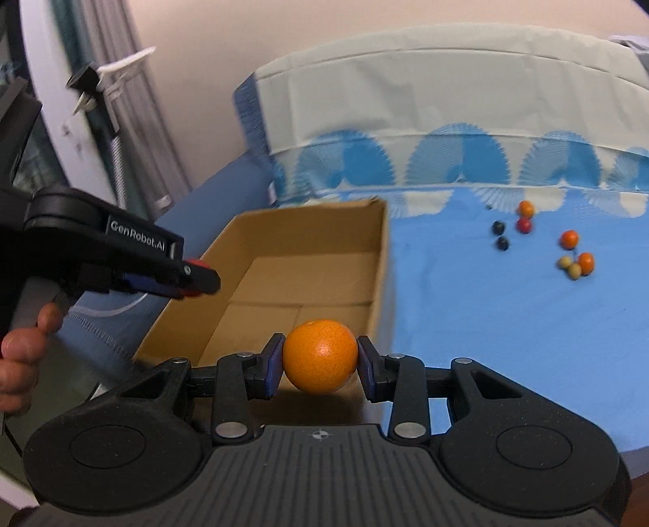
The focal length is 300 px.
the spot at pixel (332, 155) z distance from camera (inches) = 28.7
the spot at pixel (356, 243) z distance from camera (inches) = 21.0
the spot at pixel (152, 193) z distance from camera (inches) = 34.2
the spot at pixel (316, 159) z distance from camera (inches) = 29.1
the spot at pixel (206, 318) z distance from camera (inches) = 17.9
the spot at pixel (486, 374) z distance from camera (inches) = 3.1
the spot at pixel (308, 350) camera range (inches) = 4.7
